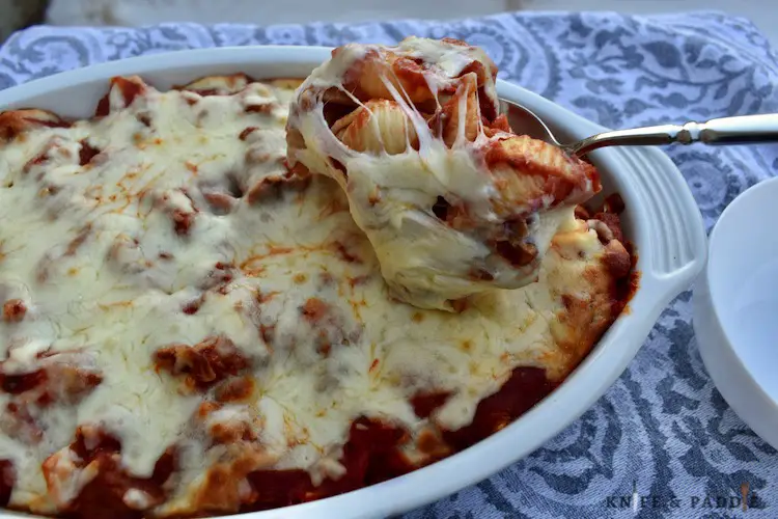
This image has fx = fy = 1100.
Of the dish handle seen at 666,220 and the scoop of pasta, the one in front from the camera's view is the scoop of pasta.
To fit around the pasta shell seen at 377,129, the fingers should spread 0.020 metres.
The estimated width of the scoop of pasta is 0.109 metres.
The depth at the pasta shell seen at 377,129 is 0.409 metres.
